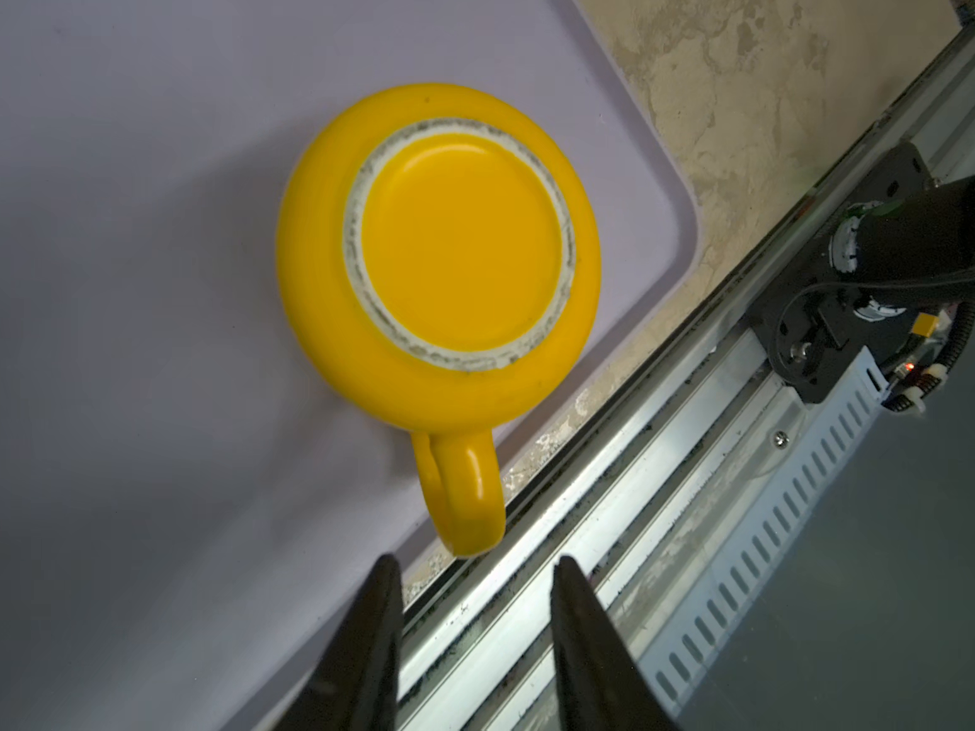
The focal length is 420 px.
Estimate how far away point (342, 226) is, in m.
0.09
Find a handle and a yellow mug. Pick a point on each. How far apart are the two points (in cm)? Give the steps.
Handle: at (458, 459), depth ≈ 10.8 cm
Yellow mug: at (436, 238), depth ≈ 9.0 cm
Offset in the image plane ≈ 4.8 cm
Depth offset = 10.8 - 9.0 = 1.8 cm
Distance = √(offset in the image plane² + depth offset²) = √(4.8² + 1.8²) = 5.1 cm
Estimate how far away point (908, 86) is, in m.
0.32
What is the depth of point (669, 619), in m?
0.22
